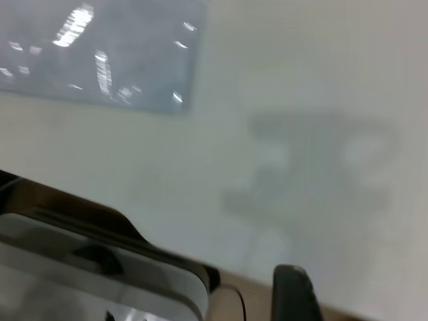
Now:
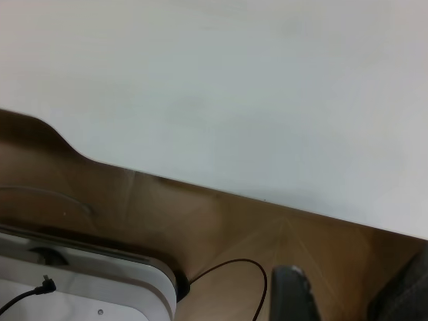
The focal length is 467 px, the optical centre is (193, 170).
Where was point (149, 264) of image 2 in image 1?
[187, 268]
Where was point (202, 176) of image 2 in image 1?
[241, 270]
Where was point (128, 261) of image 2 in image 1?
[169, 265]
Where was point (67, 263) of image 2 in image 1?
[117, 264]
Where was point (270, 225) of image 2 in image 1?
hidden
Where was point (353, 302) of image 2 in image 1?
hidden
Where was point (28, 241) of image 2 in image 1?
[84, 239]
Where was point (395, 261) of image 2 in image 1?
hidden
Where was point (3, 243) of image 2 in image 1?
[63, 240]
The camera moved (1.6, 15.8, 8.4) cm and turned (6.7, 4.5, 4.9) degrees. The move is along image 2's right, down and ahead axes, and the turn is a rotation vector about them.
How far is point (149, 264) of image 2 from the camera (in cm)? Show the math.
Same point in image 1: (187, 268)
Lens distortion: small
With the camera's turn undone = (187, 268) rotated by (-6.7, -4.5, -4.9) degrees = (161, 329)
Disparity in y = 329 − 264 = 65 px
Pixels from centre = 329 − 170 = 159 px
Depth = (focal length × move down − pixels from centre × move ahead) ÷ disparity = (467 × 15.8 − 159 × 8.4) ÷ 65 = (7378.6 − 1335.6) ÷ 65 = 6043 ÷ 65 = 93.0 cm
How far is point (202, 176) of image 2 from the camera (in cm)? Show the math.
Same point in image 1: (241, 270)
Lens distortion: small
With the camera's turn undone = (241, 270) rotated by (-6.7, -4.5, -4.9) degrees = (216, 325)
Disparity in y = 325 − 176 = 149 px
Pixels from centre = 325 − 170 = 155 px
Depth = (focal length × move down − pixels from centre × move ahead) ÷ disparity = (467 × 15.8 − 155 × 8.4) ÷ 149 = (7378.6 − 1302) ÷ 149 = 6076.6 ÷ 149 = 40.8 cm
